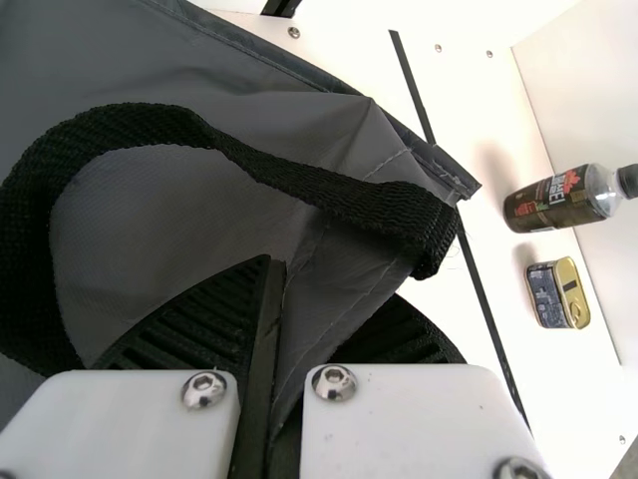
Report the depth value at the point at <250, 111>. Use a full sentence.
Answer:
The distance from the camera to the point at <250, 111> is 31.9 cm.
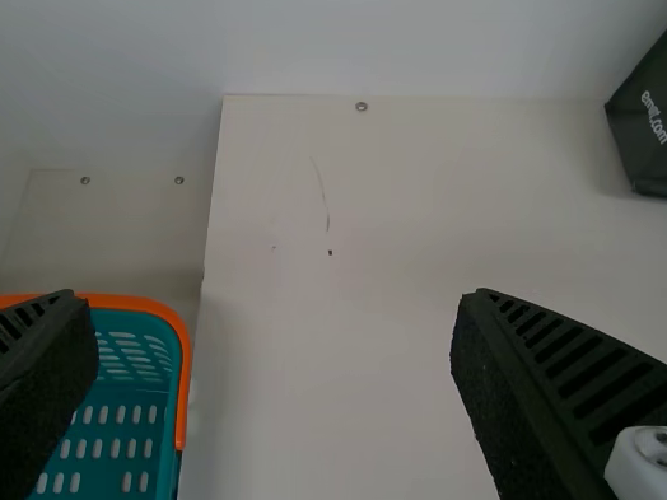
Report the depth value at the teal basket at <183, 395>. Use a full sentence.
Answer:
The distance from the camera to the teal basket at <183, 395> is 37.0 cm.
